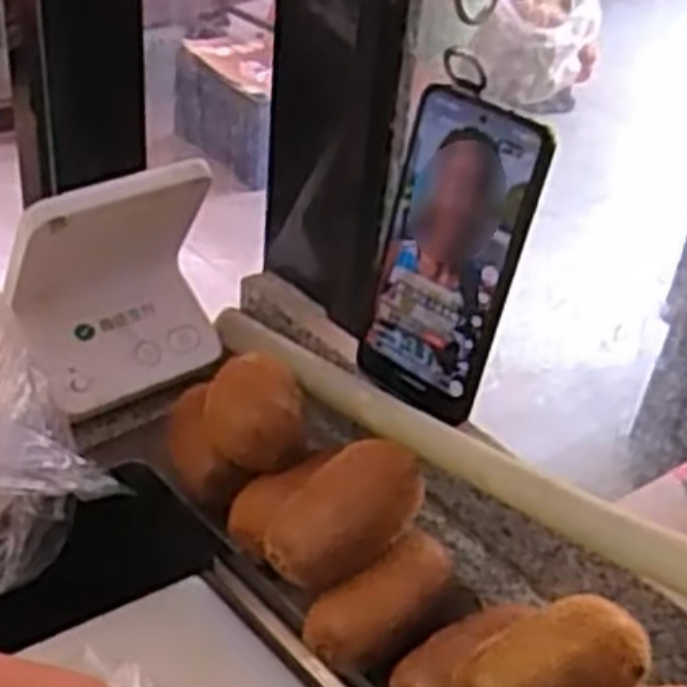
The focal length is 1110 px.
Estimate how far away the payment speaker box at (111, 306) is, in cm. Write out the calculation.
Opposite edges: (108, 180), (108, 409)
True size across the view ≈ 13.0 cm
Apparent size = 409 - 180 = 229 px
Depth = focal length · true size / apparent size = 1110 · 13.0 / 229 = 63.0 cm
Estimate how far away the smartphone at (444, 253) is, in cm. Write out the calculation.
Opposite edges: (495, 103), (403, 399)
True size across the view ≈ 15.7 cm
Apparent size = √((495 - 403)² + (399 - 103)²) = 310 px
Depth = focal length · true size / apparent size = 1110 · 15.7 / 310 = 56.2 cm
